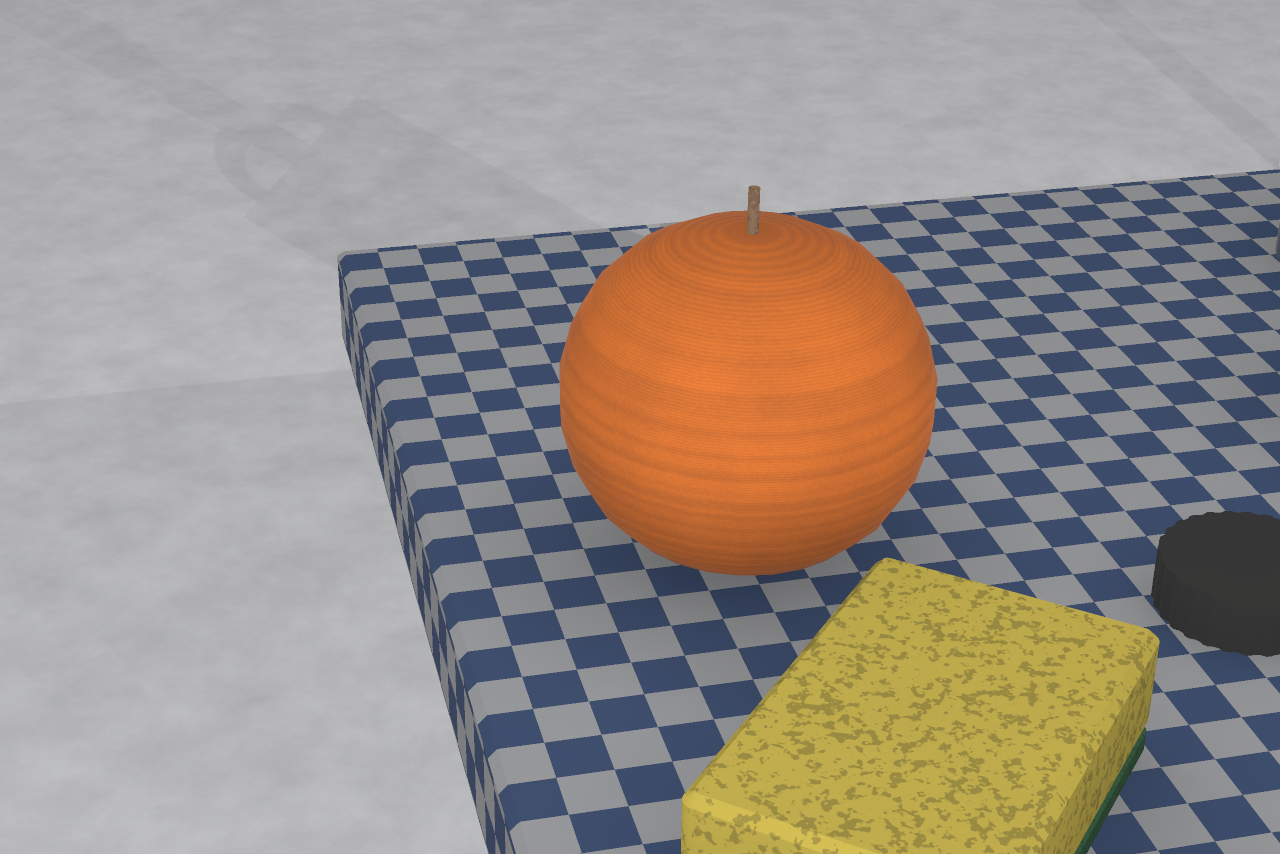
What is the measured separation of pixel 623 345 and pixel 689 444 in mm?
26

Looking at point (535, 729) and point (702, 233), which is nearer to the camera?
point (535, 729)

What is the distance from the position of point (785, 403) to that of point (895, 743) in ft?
0.27

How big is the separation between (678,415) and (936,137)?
92.29 inches

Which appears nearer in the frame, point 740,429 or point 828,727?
point 828,727

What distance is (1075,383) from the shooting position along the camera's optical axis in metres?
0.58

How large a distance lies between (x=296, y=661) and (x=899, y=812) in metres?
1.40

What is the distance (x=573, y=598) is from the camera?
0.48 m

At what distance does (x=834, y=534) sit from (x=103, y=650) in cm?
136.6

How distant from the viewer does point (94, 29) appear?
3072mm

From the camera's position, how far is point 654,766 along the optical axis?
0.43 m

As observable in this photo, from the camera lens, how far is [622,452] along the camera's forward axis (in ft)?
1.51

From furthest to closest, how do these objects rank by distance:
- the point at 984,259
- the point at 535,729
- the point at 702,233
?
the point at 984,259
the point at 702,233
the point at 535,729

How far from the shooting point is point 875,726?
15.61 inches

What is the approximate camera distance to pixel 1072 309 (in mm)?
616

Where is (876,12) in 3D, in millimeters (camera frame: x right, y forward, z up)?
(339, 3172, 594)

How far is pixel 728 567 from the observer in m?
0.47

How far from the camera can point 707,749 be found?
437 millimetres

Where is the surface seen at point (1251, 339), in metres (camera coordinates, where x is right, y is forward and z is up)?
(0.166, 0.600, 0.024)

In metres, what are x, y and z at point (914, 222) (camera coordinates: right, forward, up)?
(0.083, 0.668, 0.062)

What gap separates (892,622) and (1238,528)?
106 mm

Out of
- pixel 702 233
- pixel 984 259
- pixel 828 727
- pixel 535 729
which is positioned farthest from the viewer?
pixel 984 259
